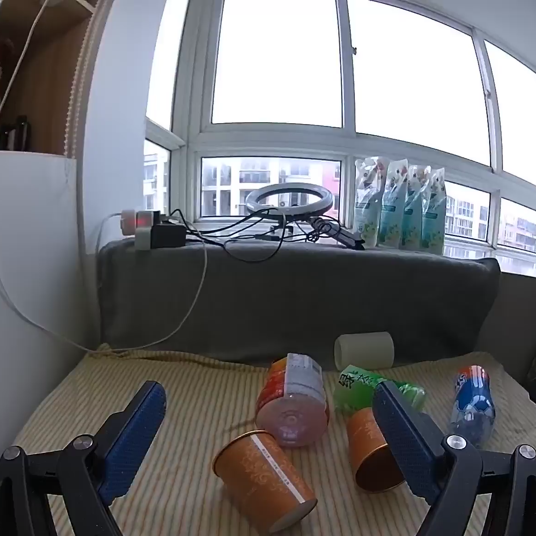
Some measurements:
Does hugging the left side of the frame give more or less clearance from the white cup than hugging the right side? More
Drag the white cup horizontally toward the nearest side edge of the frame. Which of its sides is at the back, right or left? Left
